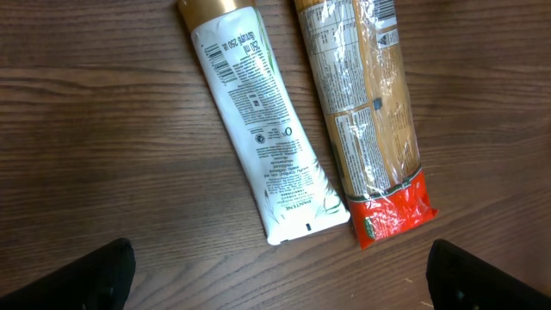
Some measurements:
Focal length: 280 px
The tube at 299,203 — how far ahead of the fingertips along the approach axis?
113 mm
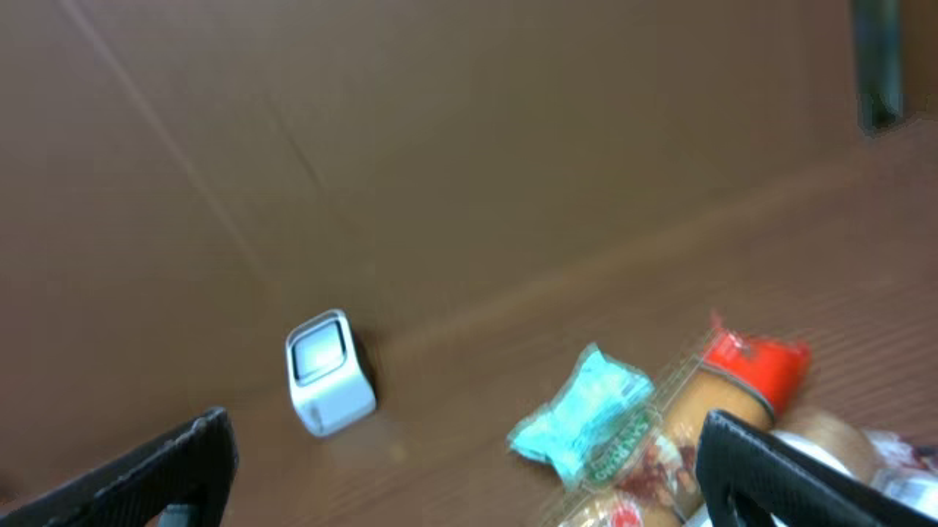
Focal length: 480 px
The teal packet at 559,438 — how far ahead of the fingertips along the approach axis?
221 mm
